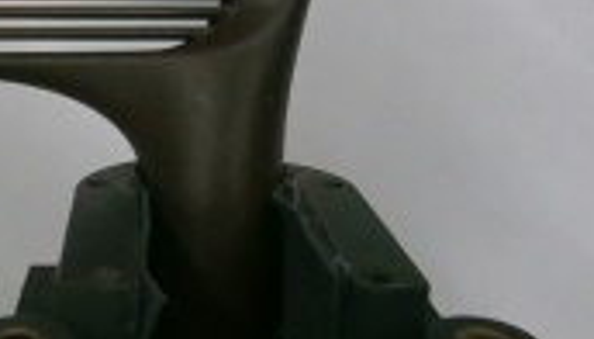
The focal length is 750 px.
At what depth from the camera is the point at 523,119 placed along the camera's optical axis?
21.6cm

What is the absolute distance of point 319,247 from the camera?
80 mm

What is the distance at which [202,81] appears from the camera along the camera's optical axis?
0.274 feet

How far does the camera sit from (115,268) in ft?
0.235

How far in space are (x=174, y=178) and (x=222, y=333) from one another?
0.062 feet

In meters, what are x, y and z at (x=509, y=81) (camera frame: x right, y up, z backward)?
(0.056, 0.024, -0.219)

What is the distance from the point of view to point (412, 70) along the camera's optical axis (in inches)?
8.44

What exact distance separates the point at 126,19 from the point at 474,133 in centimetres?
14.3

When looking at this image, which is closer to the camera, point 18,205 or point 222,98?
point 222,98

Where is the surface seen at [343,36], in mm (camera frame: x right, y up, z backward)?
(12, 37, -214)

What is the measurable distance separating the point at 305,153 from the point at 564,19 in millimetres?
87

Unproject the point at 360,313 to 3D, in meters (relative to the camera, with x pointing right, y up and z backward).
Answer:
(0.006, -0.014, -0.073)

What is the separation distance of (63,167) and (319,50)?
0.077m

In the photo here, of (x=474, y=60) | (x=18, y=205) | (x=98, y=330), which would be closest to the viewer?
(x=98, y=330)

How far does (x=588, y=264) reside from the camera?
204 mm

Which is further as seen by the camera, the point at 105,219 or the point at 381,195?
the point at 381,195

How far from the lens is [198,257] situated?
0.286ft

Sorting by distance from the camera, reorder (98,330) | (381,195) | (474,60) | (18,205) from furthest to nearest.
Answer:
(474,60), (381,195), (18,205), (98,330)

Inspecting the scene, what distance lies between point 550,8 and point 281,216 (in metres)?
0.166

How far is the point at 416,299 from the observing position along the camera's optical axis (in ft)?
0.244

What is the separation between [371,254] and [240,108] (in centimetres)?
2.2

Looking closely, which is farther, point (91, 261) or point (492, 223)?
point (492, 223)

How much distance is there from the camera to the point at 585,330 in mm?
198
